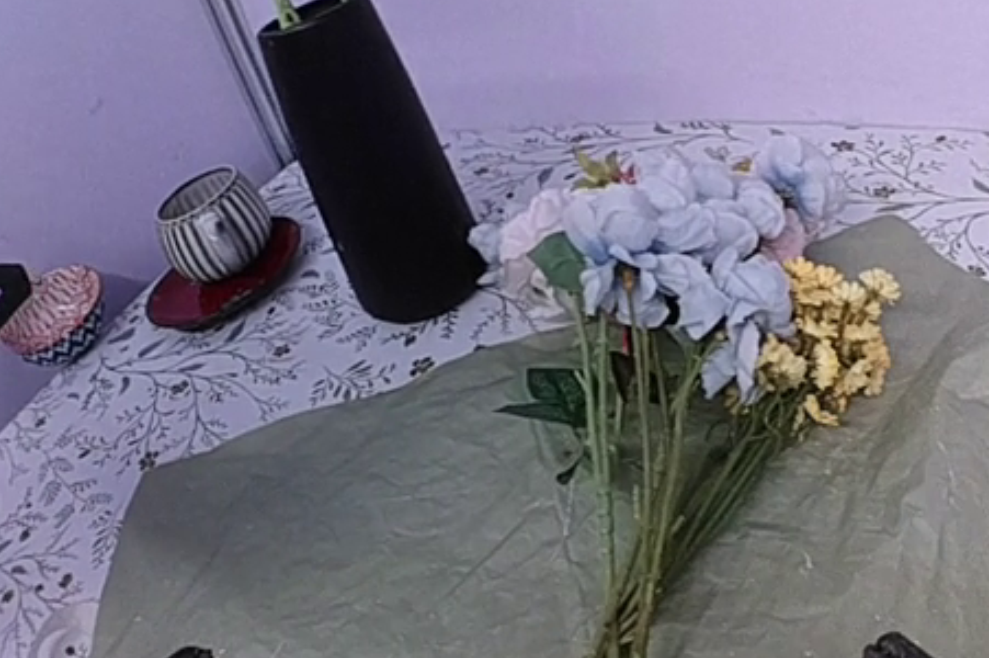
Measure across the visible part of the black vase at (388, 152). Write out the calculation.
Actual span ≈ 8.4 cm
Opposite edges: (311, 186), (434, 133)
Apparent span = √((434 - 311)² + (186 - 133)²) = 134 px
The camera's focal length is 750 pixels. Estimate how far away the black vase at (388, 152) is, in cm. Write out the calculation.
Depth = focal length × actual span / apparent span = 750 × 8.4 / 134 = 47.0 cm
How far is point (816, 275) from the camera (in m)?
0.354
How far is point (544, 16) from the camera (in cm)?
62.7
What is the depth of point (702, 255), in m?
0.356
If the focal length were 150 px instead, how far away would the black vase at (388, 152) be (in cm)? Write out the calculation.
Depth = focal length × actual span / apparent span = 150 × 8.4 / 134 = 9.4 cm
